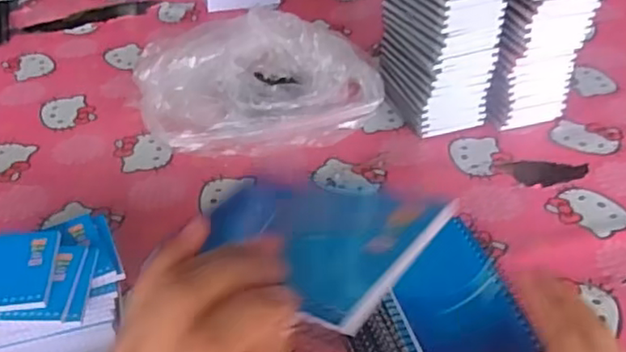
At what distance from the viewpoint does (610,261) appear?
68.4cm

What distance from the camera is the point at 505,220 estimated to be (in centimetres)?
72.6

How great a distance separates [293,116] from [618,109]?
44.9 cm

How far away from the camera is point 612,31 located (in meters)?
1.08

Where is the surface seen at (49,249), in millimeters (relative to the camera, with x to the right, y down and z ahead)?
(-223, 62, 524)

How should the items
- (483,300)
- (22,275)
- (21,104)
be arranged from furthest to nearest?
1. (21,104)
2. (22,275)
3. (483,300)

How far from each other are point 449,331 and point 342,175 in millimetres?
368

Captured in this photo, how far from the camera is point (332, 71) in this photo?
807 millimetres

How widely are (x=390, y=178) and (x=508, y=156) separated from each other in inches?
6.20

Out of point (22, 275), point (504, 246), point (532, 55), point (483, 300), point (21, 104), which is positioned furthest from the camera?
point (21, 104)

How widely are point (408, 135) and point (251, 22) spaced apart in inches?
11.09

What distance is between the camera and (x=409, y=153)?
0.83 metres

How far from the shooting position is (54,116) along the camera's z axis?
0.88 metres

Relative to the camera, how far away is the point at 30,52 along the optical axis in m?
1.03

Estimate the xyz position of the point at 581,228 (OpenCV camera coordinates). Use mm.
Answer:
(294, 58, 719)

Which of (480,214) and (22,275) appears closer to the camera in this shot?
(22,275)

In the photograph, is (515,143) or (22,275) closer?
(22,275)

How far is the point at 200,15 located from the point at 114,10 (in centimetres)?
17.8

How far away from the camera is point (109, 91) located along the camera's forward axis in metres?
0.93

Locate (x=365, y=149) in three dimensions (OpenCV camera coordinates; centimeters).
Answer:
(6.8, -3.4, 82.5)

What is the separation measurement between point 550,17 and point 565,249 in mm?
275

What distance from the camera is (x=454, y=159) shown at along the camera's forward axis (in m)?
0.82
